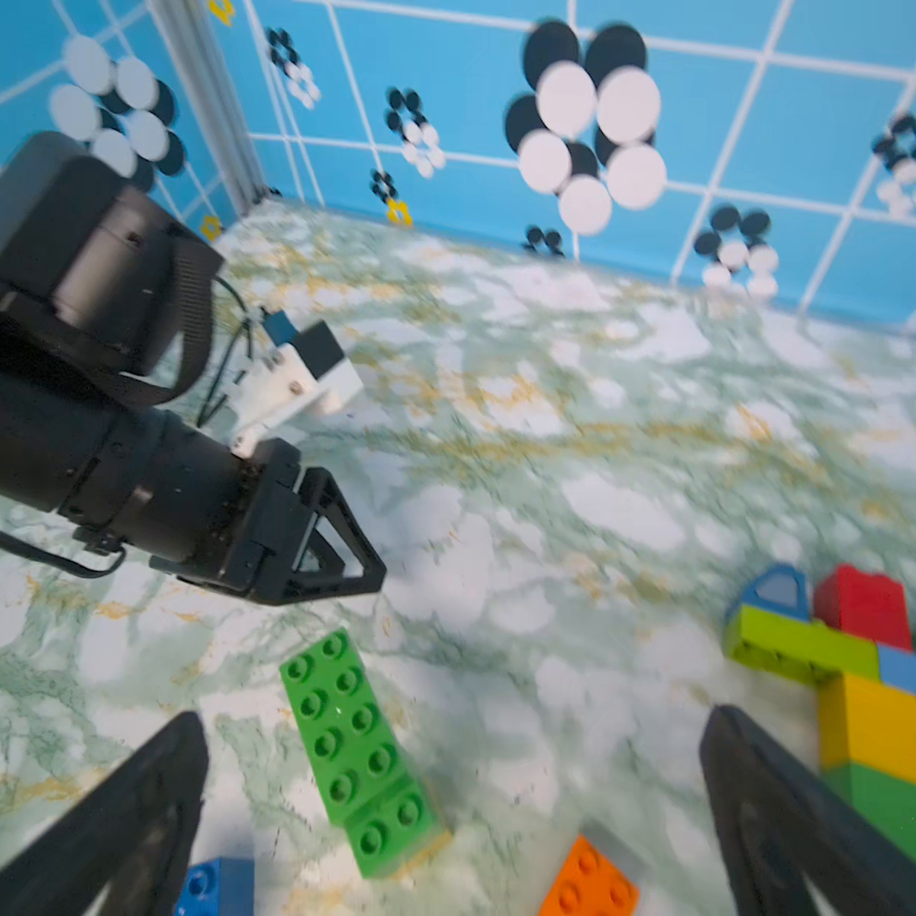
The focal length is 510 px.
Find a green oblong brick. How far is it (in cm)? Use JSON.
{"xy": [350, 753], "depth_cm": 19.0}
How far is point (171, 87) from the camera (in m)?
0.583
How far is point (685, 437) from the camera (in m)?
0.383
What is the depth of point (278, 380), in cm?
27.3
